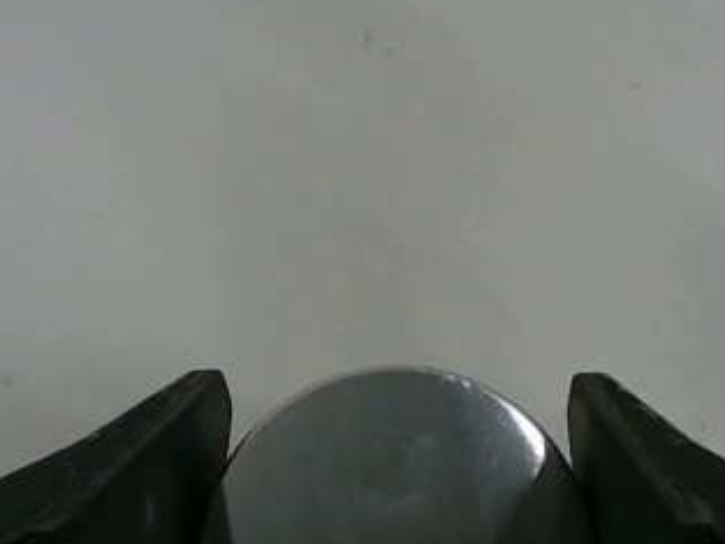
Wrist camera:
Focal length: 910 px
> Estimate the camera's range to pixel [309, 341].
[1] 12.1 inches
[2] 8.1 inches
[1]
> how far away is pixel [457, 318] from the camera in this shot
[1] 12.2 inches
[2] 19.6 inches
[1]
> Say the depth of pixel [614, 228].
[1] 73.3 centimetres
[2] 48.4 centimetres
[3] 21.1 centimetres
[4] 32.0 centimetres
[4]
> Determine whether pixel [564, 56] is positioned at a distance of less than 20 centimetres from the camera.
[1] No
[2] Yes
[1]
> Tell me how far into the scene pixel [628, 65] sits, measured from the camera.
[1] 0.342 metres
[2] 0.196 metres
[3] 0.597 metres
[1]
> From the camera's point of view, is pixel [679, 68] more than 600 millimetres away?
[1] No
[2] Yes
[1]
